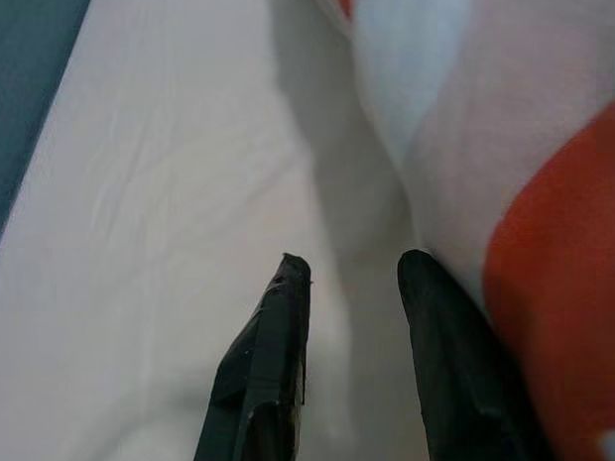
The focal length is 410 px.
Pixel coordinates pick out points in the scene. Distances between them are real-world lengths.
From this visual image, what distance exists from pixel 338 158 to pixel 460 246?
0.143 meters

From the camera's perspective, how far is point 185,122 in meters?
0.280

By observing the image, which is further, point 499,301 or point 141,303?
point 141,303

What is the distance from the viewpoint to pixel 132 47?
365 millimetres

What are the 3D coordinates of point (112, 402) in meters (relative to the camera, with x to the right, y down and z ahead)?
(-0.093, 0.082, 0.192)

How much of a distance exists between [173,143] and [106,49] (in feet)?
0.605

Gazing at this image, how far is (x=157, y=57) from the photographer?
340 mm

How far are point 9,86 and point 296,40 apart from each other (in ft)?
1.019

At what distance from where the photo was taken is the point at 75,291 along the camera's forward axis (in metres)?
0.238

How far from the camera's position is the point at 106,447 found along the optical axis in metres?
0.182

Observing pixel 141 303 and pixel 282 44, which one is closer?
pixel 141 303

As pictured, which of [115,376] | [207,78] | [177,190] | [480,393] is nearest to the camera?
[480,393]

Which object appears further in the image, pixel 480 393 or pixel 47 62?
pixel 47 62

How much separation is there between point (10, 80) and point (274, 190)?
0.355m

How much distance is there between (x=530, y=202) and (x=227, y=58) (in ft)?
0.926

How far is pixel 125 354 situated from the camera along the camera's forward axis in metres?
0.203

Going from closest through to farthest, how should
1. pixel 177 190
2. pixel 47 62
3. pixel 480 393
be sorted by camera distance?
pixel 480 393 → pixel 177 190 → pixel 47 62

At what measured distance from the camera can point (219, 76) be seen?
0.292m

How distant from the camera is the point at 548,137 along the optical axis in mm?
67

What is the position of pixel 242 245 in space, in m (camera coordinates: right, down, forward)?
(-0.034, 0.008, 0.210)

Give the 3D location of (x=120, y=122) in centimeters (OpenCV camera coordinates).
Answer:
(-14.4, -8.3, 31.1)

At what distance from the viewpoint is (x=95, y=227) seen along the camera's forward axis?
0.260m

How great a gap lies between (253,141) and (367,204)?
9.1 centimetres
